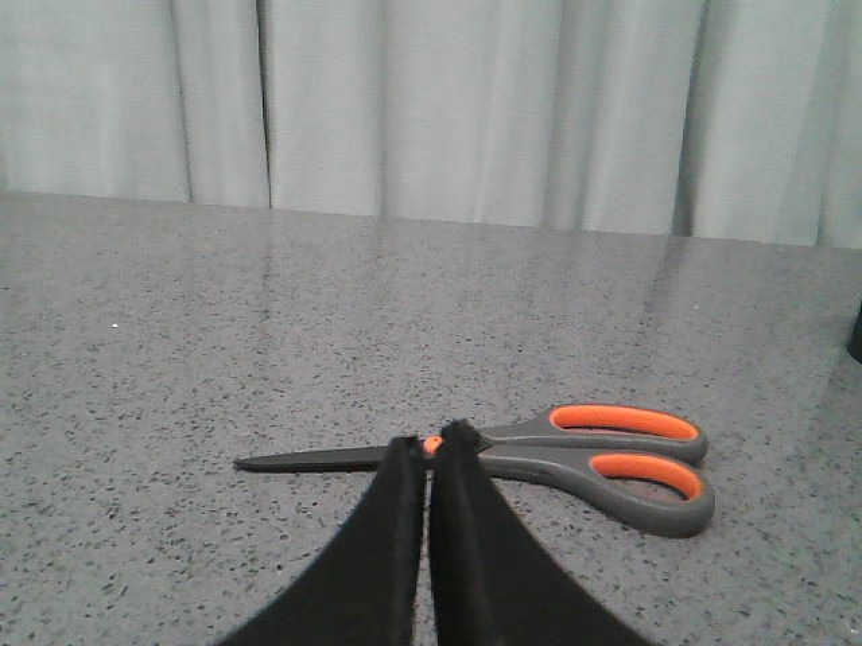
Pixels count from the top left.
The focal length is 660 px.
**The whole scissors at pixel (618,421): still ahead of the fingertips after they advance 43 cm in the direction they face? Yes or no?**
No

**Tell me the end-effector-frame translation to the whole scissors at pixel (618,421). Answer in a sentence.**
The hand-frame displacement from the fingertips to the whole scissors at pixel (618,421) is 9.0 cm right, 9.3 cm down and 17.3 cm forward.

